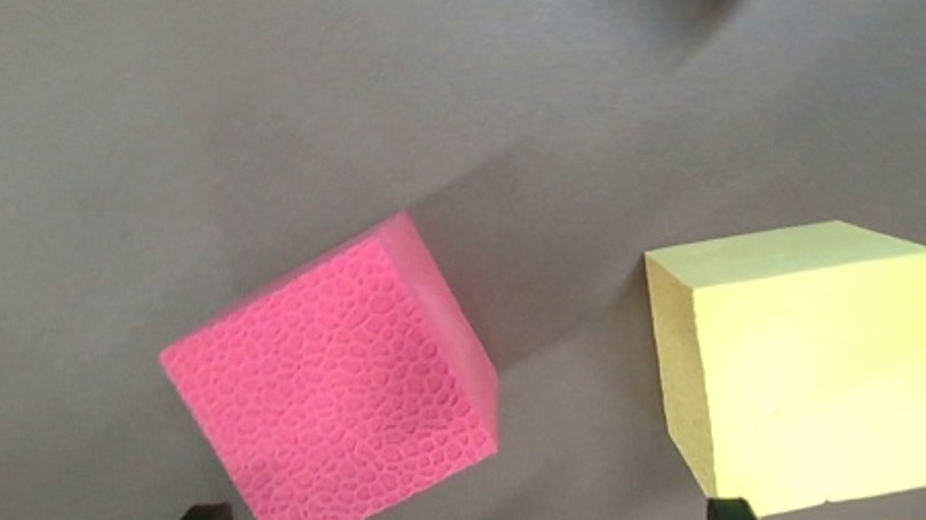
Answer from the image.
Looking at this photo's reflection in a mirror, which side of the picture is the yellow block at 807,364 on, left or right? left
After releasing the yellow block at 807,364, which way in the camera image should the wrist move to get to the red block at 337,386, right or left? left
